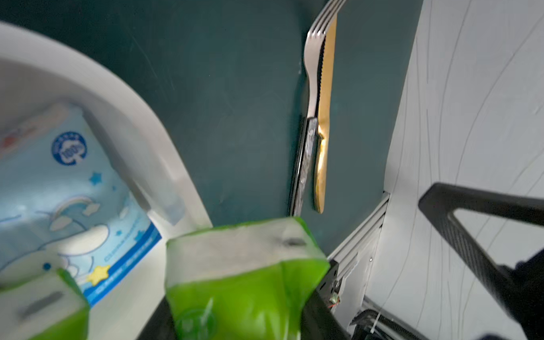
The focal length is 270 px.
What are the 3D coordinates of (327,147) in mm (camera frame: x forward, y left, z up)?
(286, -57, 23)

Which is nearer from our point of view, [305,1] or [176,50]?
[176,50]

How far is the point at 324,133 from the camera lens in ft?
0.875

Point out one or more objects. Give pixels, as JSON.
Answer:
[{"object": "green packet", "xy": [238, 285]}]

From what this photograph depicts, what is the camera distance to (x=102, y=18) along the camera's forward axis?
0.328ft

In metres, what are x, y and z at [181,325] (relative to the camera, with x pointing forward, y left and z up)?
(0.074, 0.025, -0.039)

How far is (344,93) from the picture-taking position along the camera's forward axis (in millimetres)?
279

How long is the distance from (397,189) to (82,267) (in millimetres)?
515

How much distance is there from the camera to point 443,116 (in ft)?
1.376

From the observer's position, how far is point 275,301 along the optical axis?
0.256ft

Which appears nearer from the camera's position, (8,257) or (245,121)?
(8,257)

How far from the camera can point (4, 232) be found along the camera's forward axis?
0.077 meters

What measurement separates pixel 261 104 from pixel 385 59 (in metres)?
0.212

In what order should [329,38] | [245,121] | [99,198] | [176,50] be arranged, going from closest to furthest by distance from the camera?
[99,198] → [176,50] → [245,121] → [329,38]

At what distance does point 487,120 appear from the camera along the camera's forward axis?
0.396m

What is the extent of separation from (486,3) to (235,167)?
0.371 meters

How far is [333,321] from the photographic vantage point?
0.081 m

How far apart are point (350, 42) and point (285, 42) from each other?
9.6 centimetres
